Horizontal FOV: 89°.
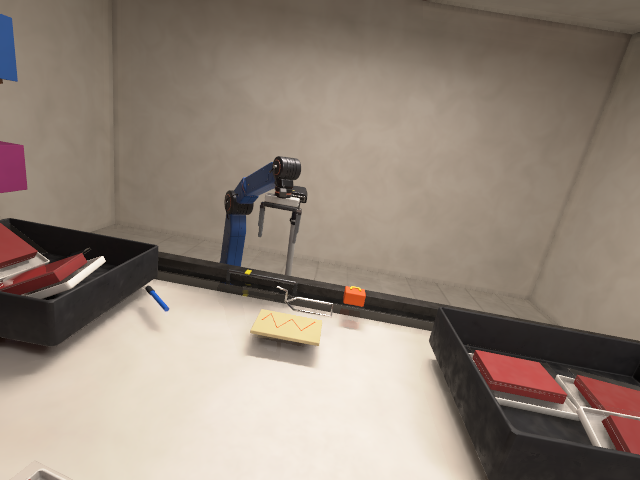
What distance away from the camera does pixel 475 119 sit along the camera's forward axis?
12.349ft

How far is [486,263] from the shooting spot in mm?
4222

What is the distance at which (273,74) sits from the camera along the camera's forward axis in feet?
12.45

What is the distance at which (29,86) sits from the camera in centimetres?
295.3

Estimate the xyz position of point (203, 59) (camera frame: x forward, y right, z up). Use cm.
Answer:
(380.6, -136.8, 212.0)

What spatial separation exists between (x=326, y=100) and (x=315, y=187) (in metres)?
1.03

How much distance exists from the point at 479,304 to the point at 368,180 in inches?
79.31

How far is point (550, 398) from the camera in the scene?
0.89 meters

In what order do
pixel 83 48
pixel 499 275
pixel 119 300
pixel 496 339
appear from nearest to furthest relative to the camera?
pixel 119 300
pixel 496 339
pixel 83 48
pixel 499 275

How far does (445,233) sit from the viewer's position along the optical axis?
13.632 feet

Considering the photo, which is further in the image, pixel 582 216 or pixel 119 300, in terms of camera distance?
pixel 582 216

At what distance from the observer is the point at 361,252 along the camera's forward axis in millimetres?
4309

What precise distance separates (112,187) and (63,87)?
1.31 m

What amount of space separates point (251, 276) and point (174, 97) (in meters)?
3.56

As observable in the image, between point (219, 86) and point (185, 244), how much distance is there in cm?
198.9

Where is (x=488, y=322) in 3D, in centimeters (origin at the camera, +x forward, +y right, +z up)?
(110.6, 57.5, -28.1)

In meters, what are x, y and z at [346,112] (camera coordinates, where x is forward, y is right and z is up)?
(3.848, 0.315, 1.514)

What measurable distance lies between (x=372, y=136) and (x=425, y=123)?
62.9cm

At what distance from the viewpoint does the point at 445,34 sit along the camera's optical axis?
11.660ft

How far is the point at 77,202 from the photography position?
12.289ft

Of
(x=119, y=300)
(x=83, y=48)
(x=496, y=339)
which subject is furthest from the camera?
(x=83, y=48)

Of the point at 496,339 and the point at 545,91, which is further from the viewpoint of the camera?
the point at 545,91

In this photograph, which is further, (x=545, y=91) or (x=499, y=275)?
(x=499, y=275)
